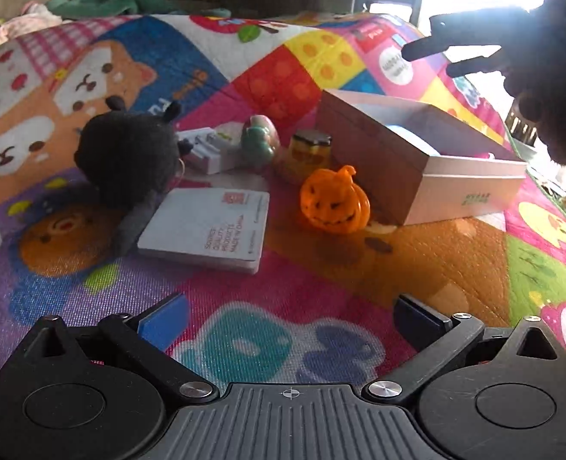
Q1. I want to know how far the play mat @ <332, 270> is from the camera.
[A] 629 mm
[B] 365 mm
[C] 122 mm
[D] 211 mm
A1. D

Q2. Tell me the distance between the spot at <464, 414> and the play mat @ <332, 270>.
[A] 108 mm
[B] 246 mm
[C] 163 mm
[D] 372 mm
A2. C

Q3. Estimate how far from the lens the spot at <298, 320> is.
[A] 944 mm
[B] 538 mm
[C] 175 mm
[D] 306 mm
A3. C

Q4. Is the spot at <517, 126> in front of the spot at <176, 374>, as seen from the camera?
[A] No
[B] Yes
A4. A

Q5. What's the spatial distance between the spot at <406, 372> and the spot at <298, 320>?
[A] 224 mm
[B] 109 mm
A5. B

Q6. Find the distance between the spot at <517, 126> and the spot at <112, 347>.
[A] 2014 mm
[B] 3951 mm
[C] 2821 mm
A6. A

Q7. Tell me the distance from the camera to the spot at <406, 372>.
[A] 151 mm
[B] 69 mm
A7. B

